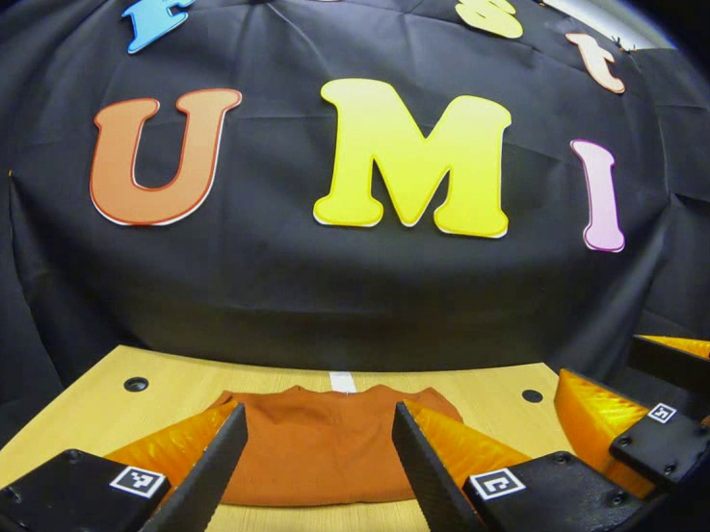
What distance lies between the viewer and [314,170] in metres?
0.494

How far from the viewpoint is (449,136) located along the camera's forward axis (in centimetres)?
49.8

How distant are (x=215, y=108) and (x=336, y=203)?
1.024 feet

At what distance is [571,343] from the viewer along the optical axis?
0.656 metres

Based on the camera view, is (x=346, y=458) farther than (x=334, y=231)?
No

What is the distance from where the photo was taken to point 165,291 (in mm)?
506

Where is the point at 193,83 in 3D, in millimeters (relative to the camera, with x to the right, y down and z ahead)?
(-302, -417, 440)

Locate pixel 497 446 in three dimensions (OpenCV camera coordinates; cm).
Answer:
(5.8, 7.8, 9.1)

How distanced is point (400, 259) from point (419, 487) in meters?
0.455

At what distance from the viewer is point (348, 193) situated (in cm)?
49.4

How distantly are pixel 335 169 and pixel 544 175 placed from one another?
43.8 centimetres

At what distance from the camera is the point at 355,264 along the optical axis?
52.5 cm

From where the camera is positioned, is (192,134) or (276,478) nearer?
(276,478)

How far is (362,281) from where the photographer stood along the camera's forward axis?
0.533 meters

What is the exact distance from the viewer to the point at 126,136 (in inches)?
17.22

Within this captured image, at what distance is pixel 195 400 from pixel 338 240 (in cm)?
43.8

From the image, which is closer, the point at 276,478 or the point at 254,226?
the point at 276,478
